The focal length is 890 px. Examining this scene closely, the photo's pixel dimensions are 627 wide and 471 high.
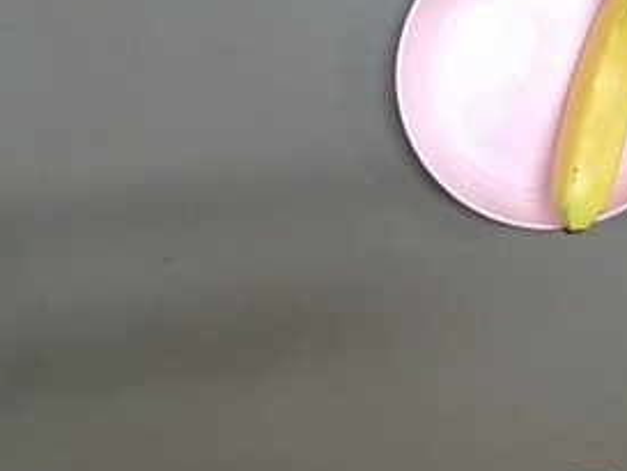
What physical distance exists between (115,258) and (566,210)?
0.997 feet

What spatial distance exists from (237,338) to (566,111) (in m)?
0.27

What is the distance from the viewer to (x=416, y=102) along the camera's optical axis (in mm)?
567

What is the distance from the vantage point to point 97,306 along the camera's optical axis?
0.63 metres

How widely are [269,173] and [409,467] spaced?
228 mm

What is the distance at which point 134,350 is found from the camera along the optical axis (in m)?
0.64

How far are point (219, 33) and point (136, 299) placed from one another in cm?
19.2

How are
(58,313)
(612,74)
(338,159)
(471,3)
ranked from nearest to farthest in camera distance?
(612,74), (471,3), (338,159), (58,313)

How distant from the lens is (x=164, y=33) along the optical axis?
590 millimetres

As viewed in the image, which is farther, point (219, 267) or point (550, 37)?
point (219, 267)

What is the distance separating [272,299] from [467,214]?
145mm

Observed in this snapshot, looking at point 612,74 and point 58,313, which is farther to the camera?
point 58,313

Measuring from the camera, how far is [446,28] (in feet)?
1.84

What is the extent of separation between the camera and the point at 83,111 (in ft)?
1.99

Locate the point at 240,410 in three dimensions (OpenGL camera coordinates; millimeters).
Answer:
(-50, -121, -637)

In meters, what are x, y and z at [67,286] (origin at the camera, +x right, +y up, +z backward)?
(-0.169, -0.034, -0.630)

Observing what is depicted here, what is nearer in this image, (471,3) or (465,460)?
(471,3)

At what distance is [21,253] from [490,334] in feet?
1.07

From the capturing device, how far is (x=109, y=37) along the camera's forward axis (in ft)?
1.95

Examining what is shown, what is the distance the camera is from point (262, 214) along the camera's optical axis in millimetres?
608

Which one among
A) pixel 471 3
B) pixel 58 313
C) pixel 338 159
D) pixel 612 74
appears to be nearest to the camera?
pixel 612 74

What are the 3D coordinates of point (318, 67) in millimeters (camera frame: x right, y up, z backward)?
(3, 111, -585)

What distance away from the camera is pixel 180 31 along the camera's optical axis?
58.9cm
